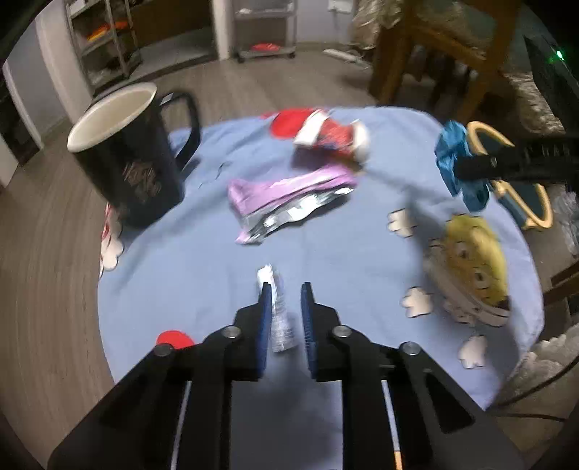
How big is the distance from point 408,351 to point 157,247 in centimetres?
19.8

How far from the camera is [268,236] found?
0.620 feet

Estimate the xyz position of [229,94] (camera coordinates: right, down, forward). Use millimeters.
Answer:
(-235, -582, 760)

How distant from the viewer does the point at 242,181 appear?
0.210 meters

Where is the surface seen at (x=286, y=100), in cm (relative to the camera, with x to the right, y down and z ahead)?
(-0.3, -51.2, 72.8)

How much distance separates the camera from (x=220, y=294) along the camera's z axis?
0.162 m

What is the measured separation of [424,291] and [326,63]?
1334mm

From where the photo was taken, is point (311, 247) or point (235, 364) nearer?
point (235, 364)

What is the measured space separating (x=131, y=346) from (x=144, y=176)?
13.7 centimetres

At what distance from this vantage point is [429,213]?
0.210m

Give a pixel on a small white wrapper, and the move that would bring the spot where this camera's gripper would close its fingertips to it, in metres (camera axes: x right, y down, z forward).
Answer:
(279,318), offset (-0.005, 0.024, 0.022)

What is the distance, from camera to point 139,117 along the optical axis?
0.108 m

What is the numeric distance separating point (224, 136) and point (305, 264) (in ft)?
0.568

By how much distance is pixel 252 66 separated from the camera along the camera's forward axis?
93.5 cm

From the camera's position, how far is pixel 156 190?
0.160m

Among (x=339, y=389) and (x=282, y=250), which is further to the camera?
(x=282, y=250)

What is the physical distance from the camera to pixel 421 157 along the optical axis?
24.9 centimetres

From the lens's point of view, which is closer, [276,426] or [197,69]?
[276,426]
